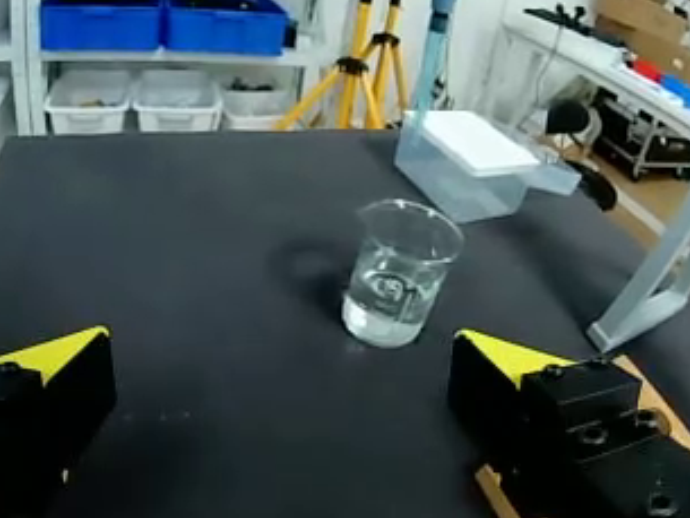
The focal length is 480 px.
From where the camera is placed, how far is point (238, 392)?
0.271 meters

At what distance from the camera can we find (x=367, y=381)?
0.981 feet

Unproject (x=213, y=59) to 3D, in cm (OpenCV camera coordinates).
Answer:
(-43.8, -66.5, 146.3)

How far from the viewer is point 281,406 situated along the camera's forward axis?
10.67 inches

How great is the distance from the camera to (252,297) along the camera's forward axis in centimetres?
33.5

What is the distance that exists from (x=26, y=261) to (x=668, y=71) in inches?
132.73

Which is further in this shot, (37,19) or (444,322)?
(37,19)

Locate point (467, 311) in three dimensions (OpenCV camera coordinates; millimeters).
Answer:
(97, 43, 372)

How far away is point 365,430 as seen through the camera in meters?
0.270

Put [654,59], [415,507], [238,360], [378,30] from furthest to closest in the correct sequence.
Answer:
[654,59] → [378,30] → [238,360] → [415,507]

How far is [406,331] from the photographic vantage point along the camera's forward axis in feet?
1.043

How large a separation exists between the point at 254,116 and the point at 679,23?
136.64 inches

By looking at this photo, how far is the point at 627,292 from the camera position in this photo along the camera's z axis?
340 millimetres

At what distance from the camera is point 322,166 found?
0.504m

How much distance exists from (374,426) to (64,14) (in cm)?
150.9

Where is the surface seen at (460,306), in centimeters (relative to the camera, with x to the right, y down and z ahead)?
(9.2, 3.9, 37.3)

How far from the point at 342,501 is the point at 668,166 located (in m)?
3.722

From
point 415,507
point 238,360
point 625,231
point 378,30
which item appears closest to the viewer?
point 415,507

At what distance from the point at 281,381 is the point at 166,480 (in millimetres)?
96

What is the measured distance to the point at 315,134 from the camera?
1.854 feet

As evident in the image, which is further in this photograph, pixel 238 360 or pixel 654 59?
pixel 654 59

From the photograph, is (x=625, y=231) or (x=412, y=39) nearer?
(x=625, y=231)

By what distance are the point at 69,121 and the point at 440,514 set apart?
1.670 meters
